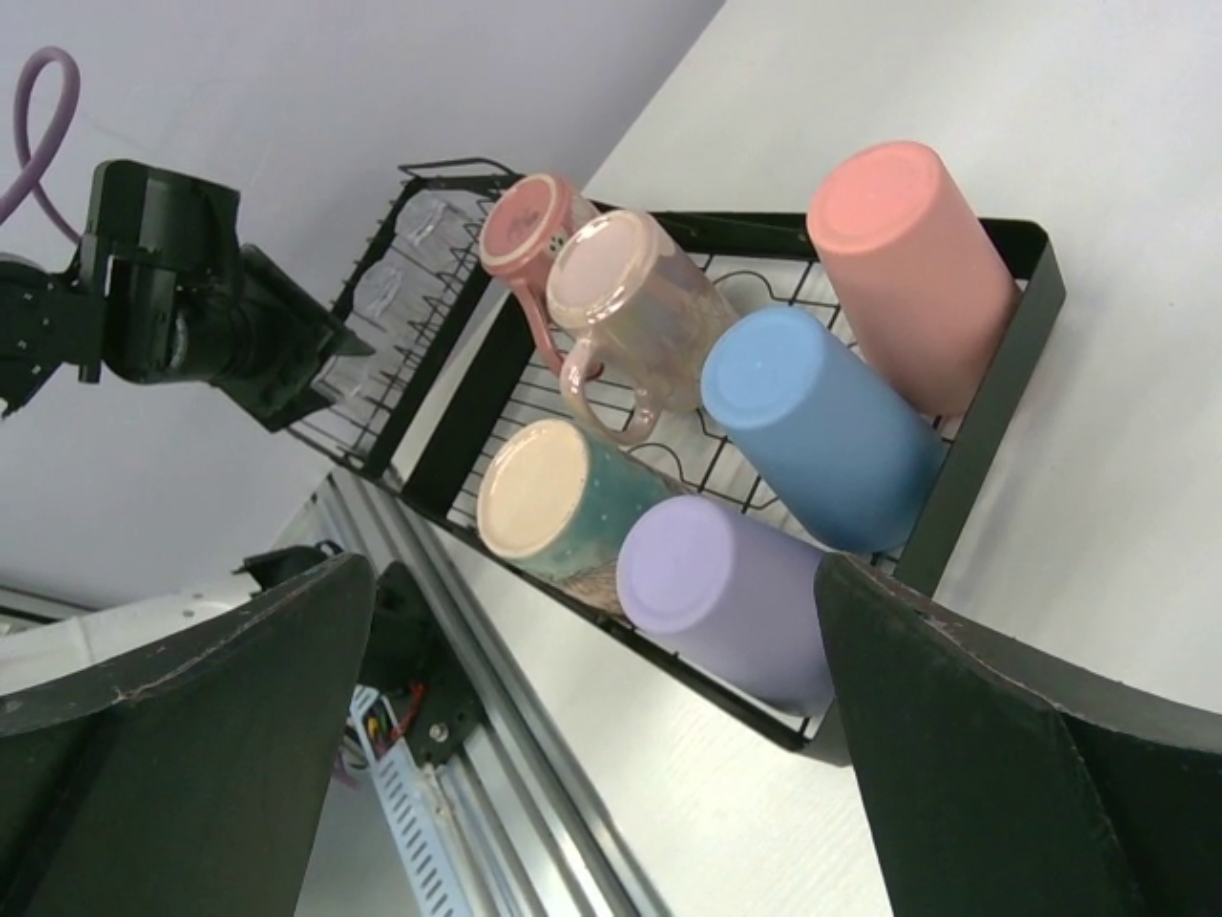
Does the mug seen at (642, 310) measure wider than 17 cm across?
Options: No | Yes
No
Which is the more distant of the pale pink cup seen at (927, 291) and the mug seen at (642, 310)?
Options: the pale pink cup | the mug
the mug
